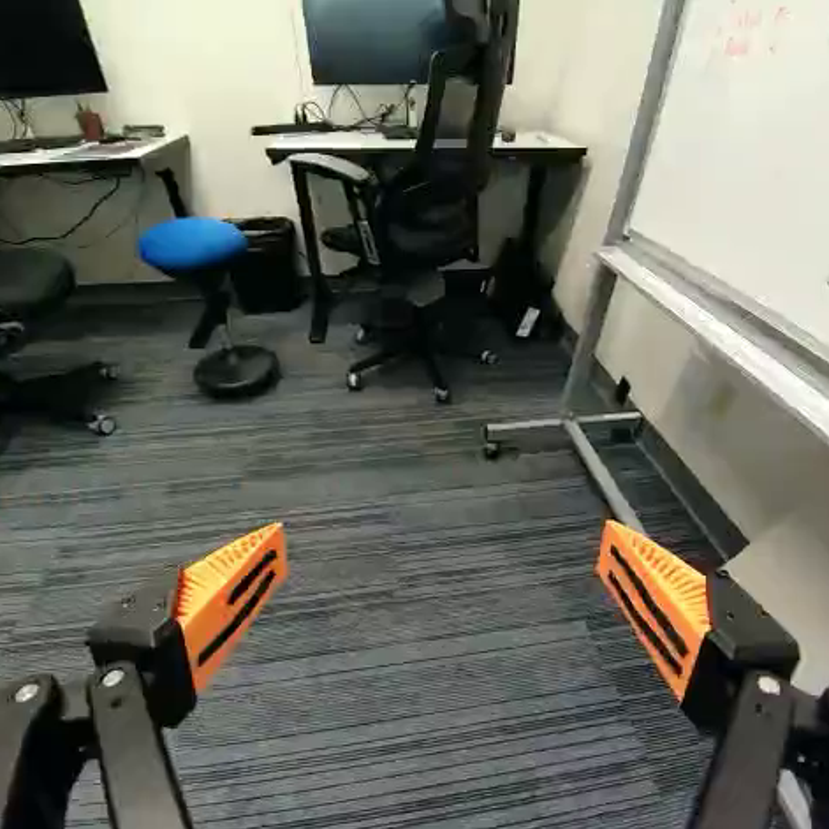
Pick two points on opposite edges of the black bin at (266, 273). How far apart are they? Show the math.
Actual size ≈ 45.5 cm
Edges: (261, 217), (270, 311)
Size in the image = sqrt((270 - 261)^2 + (311 - 217)^2) = 94 px
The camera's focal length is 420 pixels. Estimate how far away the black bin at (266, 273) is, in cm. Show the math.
Distance from the camera = focal length * actual size / size in the image = 420 * 45.5 / 94 = 203.3 cm
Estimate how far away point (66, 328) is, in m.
2.03
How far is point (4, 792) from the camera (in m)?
0.08
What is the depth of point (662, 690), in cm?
88.7
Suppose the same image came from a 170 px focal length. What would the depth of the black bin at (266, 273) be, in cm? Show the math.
Distance from the camera = focal length * actual size / size in the image = 170 * 45.5 / 94 = 82.3 cm
